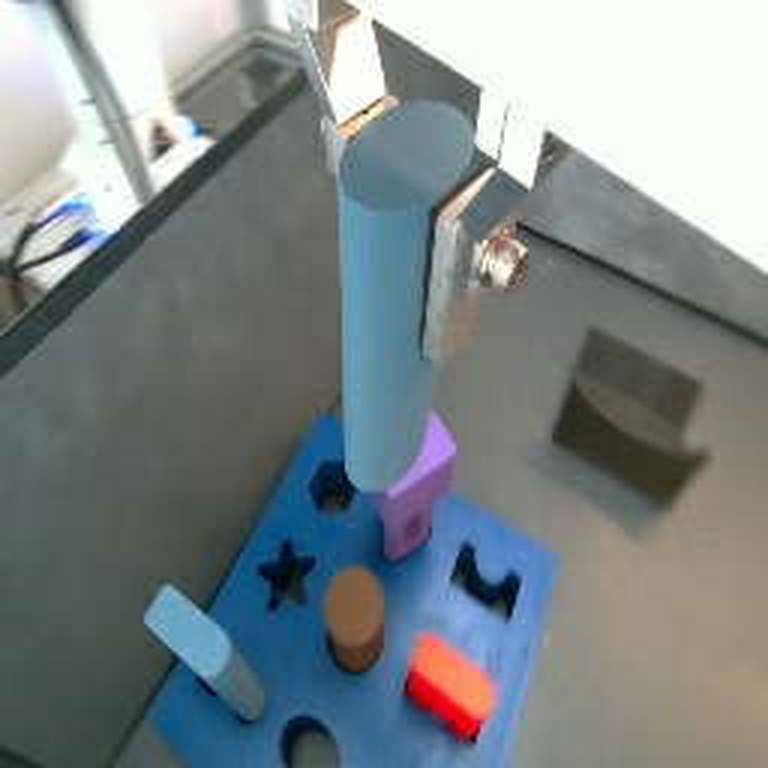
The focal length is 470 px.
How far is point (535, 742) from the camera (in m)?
0.364
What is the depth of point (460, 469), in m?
0.477
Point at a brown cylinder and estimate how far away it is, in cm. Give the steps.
Position in the image: (352, 598)
Opposite edges: (325, 619), (382, 619)
Size in pixels = 382 - 325 = 57 px
Actual size ≈ 3.8 cm
Depth = focal length × actual size / size in pixels = 470 × 3.8 / 57 = 31.3 cm
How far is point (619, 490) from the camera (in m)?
0.463
